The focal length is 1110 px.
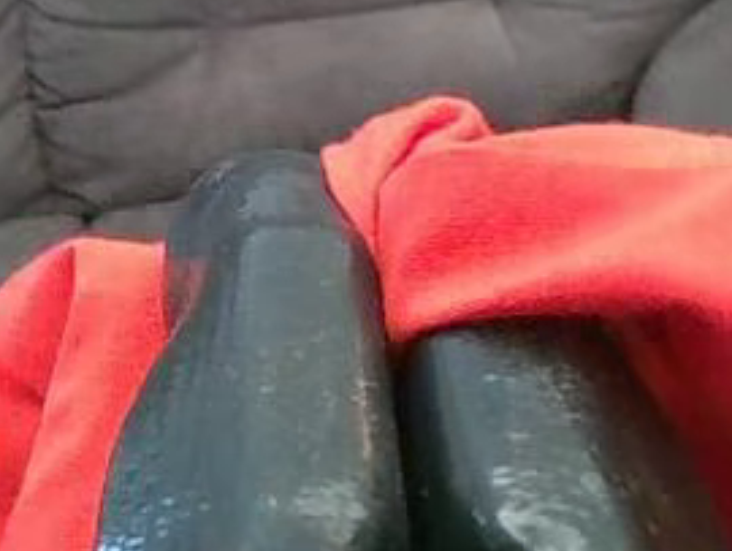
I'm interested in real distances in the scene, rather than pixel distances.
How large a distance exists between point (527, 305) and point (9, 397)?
0.225 feet

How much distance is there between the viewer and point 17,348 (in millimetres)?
114

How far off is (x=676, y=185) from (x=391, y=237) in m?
0.018

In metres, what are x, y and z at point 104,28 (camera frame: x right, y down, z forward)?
(-0.209, -0.198, 0.859)

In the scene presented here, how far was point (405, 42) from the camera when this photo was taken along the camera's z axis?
88.1cm

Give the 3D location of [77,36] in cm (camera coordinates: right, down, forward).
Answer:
(-23.2, -19.2, 86.1)

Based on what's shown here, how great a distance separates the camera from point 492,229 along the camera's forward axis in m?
0.071

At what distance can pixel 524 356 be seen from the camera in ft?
0.213

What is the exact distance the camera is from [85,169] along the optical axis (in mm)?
893

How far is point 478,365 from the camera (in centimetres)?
6.4

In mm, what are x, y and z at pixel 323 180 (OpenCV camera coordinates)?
(-3, -7, 83)

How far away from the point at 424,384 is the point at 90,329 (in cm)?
4.9

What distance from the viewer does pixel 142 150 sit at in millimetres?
885

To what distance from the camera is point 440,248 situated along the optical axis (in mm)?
71

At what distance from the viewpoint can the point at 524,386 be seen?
2.48 inches
